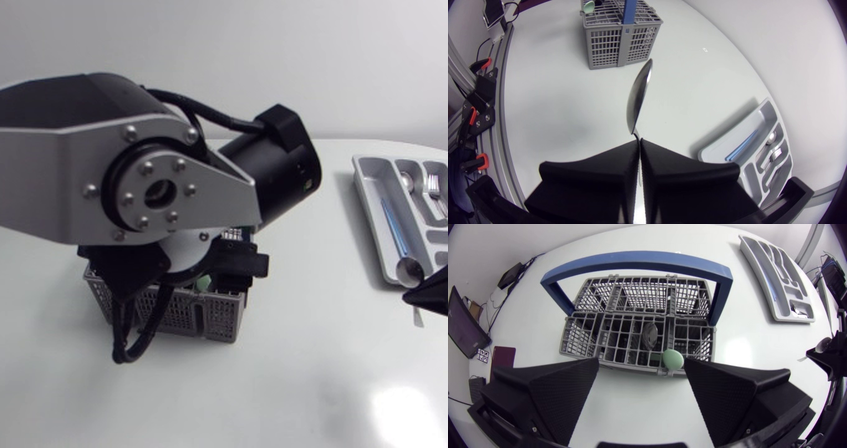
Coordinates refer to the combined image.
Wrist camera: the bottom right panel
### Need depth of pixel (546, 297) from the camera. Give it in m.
Roughly 0.421m.

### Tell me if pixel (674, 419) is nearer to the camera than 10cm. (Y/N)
N.

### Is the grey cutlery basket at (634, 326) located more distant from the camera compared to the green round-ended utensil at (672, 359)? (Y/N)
Y.

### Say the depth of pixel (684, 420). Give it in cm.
Maybe 21.9cm.

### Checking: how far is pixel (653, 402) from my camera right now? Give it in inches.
Roughly 9.7in.

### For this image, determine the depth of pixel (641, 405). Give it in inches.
Depth: 9.7in.

